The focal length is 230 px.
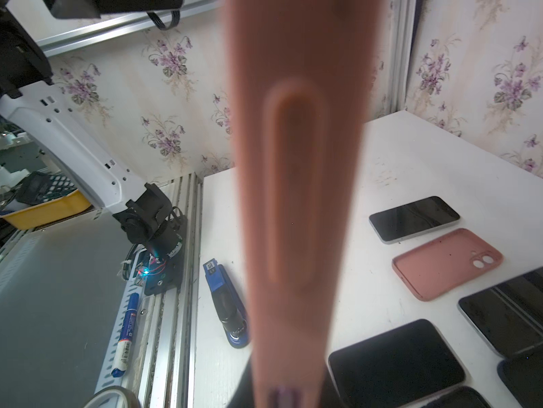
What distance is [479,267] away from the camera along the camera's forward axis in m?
0.334

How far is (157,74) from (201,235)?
16.38 inches

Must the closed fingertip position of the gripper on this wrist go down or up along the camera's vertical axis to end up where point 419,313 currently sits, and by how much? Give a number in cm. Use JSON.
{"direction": "down", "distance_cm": 9.5}

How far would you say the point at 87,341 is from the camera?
42.1 centimetres

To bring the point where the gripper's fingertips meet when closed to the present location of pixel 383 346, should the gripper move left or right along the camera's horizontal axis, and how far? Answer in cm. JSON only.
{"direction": "right", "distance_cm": 14.2}

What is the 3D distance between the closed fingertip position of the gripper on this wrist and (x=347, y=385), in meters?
0.255

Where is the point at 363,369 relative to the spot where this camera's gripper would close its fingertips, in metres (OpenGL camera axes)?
(0.112, -0.144, -0.187)

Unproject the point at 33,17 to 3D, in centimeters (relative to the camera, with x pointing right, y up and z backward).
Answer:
(-50.4, 37.1, -51.1)

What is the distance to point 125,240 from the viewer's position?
1.973ft

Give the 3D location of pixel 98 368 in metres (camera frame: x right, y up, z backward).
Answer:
(-0.274, -0.244, -0.381)

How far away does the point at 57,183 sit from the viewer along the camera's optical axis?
74.4cm

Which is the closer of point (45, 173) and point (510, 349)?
point (510, 349)

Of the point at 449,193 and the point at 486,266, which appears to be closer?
the point at 486,266

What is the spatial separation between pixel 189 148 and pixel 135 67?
0.757 feet

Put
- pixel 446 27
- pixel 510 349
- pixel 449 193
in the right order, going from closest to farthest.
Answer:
1. pixel 510 349
2. pixel 449 193
3. pixel 446 27

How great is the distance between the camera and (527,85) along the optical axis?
0.440 meters

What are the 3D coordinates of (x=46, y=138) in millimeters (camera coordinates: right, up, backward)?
(-325, 89, -348)

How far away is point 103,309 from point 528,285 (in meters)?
0.705

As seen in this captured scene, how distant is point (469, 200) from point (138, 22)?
2.596 ft

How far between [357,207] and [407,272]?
0.539 feet

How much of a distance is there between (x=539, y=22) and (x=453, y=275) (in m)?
0.495

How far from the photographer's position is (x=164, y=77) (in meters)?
0.622

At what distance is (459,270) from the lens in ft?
1.111

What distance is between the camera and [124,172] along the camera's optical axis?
41.7 centimetres

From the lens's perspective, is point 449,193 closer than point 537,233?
No

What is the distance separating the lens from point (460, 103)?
581mm

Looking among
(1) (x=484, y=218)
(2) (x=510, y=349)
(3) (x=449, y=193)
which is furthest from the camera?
(3) (x=449, y=193)
